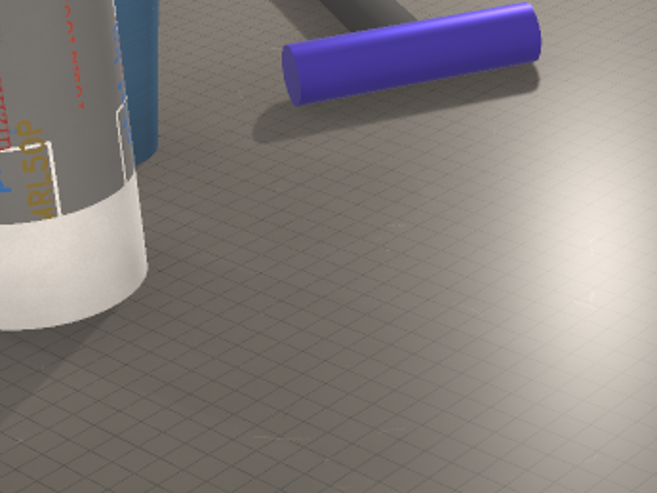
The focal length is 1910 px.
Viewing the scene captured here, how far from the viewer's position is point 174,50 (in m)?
0.884

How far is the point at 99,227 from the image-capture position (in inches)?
25.61

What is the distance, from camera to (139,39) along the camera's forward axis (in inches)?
29.35

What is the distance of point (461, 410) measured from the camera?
0.588 meters

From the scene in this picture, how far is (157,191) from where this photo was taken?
747mm

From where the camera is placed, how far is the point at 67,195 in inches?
25.10

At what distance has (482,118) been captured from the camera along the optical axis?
78.9 centimetres

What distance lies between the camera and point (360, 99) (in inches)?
32.12
